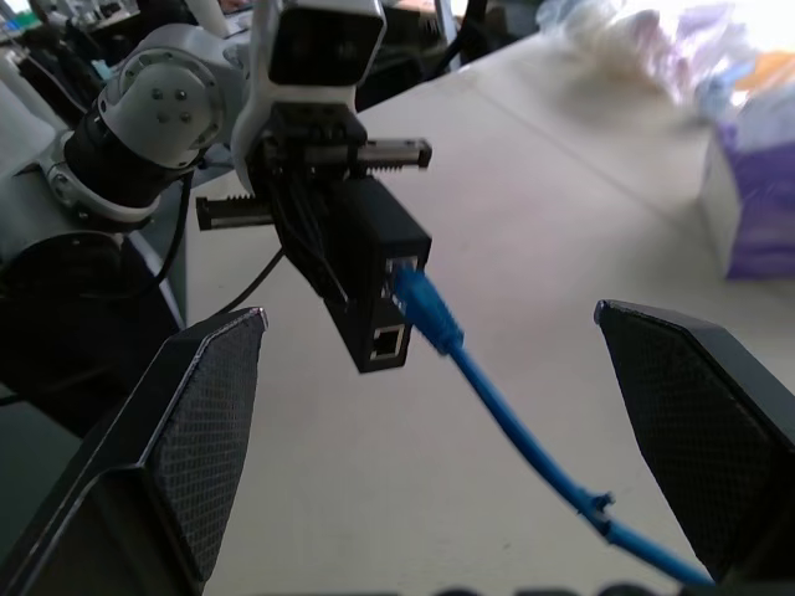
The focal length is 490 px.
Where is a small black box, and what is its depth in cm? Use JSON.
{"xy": [377, 236], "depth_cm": 15.0}
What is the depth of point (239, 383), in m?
0.09
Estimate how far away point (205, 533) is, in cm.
6.9
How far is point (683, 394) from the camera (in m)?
0.07
